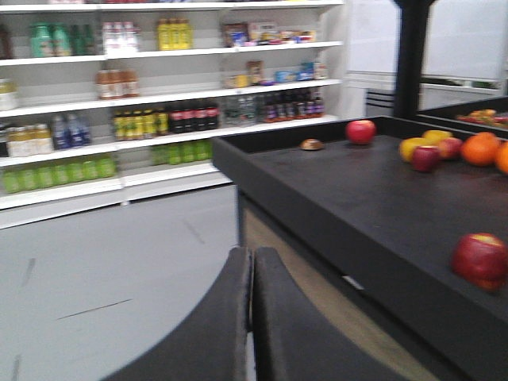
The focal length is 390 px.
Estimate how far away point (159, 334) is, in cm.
150.5
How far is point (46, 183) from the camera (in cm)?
273.1
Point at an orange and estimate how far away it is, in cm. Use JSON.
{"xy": [479, 150], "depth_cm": 108.3}
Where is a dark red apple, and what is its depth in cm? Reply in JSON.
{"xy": [360, 131], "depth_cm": 136.3}
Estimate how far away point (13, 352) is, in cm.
145.5
